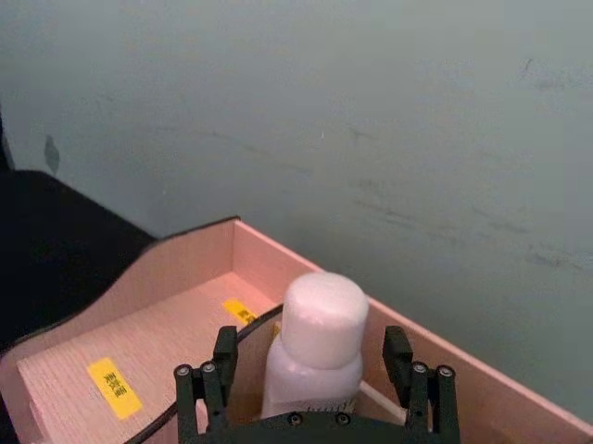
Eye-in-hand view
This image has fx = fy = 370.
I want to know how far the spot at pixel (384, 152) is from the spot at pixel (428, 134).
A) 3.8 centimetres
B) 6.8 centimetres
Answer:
A
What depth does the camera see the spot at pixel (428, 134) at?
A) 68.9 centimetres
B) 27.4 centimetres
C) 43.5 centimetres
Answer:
B
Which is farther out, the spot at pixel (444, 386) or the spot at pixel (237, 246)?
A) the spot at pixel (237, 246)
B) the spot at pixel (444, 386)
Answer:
A
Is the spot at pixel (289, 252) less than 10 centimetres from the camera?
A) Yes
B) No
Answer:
B
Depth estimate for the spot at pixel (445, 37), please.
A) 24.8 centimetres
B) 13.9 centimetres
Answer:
A
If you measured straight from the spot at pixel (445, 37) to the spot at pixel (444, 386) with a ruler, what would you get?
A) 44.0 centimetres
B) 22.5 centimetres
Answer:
B
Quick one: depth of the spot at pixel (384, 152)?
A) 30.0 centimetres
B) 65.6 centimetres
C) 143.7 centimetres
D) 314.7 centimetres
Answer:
A
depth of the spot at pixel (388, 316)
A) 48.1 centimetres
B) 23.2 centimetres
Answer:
B
